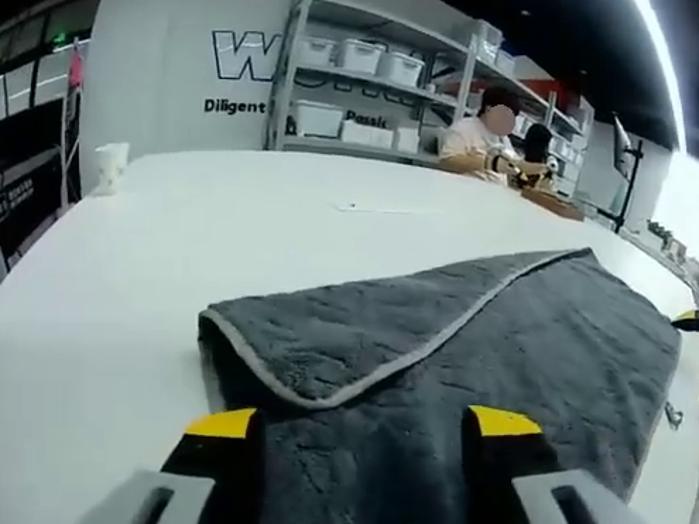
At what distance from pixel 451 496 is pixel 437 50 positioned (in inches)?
125.12

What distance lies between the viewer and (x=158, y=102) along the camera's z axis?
1802 millimetres

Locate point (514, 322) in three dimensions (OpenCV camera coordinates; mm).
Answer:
(152, 54, 241)

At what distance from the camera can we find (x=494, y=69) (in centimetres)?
222.8

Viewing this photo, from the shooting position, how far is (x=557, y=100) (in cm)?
336.3

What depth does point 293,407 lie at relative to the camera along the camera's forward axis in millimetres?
129

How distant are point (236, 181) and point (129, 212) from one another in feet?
0.758

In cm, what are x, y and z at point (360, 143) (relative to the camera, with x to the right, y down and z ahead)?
(8.8, -98.3, 233.7)

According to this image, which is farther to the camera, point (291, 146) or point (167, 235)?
point (291, 146)

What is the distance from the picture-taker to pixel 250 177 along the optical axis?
57.1 cm

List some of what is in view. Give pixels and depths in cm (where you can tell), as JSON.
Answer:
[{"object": "paper cup", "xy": [113, 165]}, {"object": "dark grey towel", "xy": [469, 367], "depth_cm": 18.1}, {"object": "white table", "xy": [185, 225], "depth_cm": 32.7}]

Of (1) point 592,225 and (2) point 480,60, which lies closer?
(1) point 592,225

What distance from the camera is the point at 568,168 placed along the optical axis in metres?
3.609

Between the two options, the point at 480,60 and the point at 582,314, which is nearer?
the point at 582,314

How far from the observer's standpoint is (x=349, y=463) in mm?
108

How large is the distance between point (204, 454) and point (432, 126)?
336.4cm

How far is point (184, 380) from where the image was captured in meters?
0.141

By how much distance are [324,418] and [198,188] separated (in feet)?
1.542
